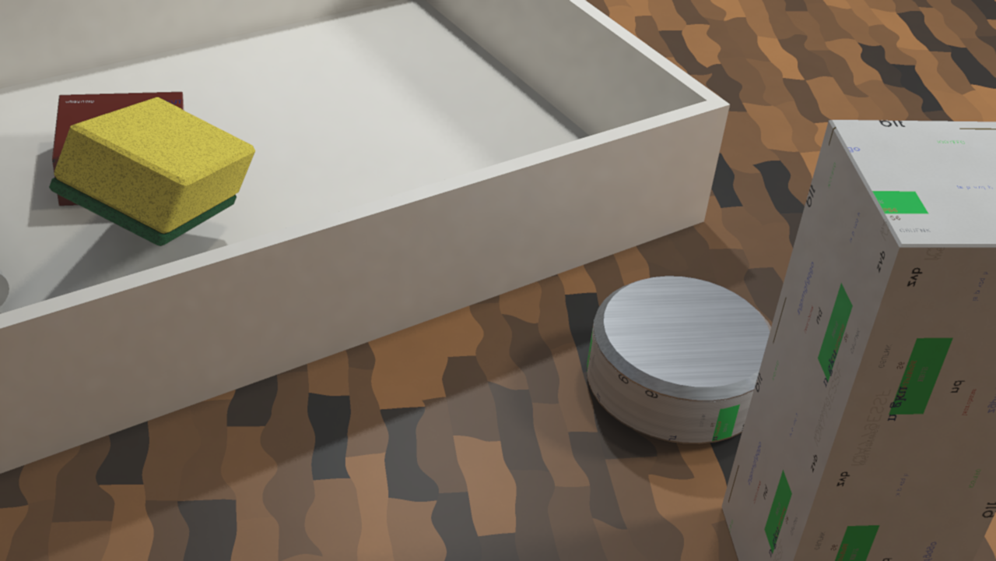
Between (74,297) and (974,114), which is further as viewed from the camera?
(974,114)

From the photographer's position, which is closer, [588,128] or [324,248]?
[324,248]

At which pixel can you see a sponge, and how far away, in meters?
(152,169), 0.588 meters

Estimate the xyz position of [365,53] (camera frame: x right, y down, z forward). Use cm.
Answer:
(-8.4, -14.4, 84.6)

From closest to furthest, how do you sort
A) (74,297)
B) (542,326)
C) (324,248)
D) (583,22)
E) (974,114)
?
(74,297) < (324,248) < (542,326) < (583,22) < (974,114)

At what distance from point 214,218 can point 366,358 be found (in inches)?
5.13

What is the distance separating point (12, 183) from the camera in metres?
0.708

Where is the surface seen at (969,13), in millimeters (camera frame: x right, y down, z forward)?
(342, -193, 970)

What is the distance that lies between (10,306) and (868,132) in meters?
0.404

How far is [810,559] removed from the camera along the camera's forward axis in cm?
48.8

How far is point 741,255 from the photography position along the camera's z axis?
0.716 meters

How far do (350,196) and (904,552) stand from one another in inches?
14.06

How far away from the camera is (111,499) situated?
0.549m

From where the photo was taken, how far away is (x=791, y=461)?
1.603 ft

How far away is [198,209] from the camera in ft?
2.049

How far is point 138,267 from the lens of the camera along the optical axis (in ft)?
2.171

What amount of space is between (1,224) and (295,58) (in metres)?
0.228

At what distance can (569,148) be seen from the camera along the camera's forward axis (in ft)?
2.121
